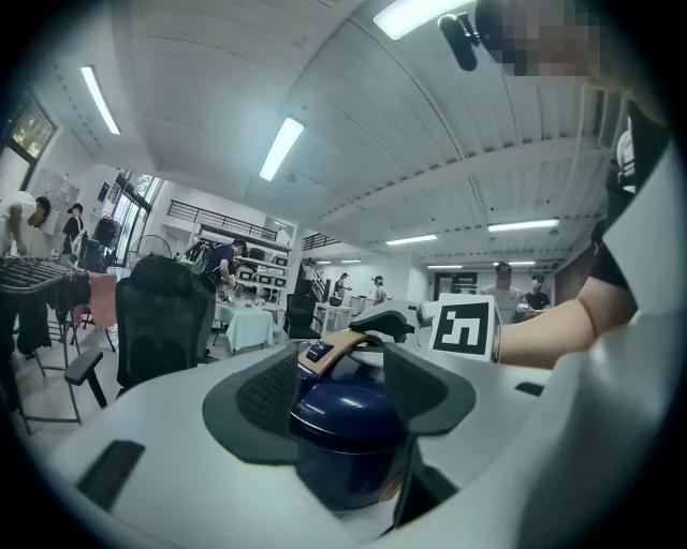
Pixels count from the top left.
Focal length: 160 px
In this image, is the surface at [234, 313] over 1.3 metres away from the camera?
yes
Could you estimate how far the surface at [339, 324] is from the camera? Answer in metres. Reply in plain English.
The range from the camera to the surface at [339, 324] is 4.449 metres.
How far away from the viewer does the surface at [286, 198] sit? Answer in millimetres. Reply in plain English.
Measured from the camera, the surface at [286, 198] is 3216 millimetres away.
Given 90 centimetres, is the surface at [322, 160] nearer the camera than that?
no
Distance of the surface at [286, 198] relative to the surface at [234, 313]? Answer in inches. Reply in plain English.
Measured in 3D, the distance from the surface at [234, 313] to the surface at [286, 198] is 99.7 inches.
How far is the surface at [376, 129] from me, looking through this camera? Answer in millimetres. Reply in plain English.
The estimated depth of the surface at [376, 129] from the camera is 1427 millimetres.
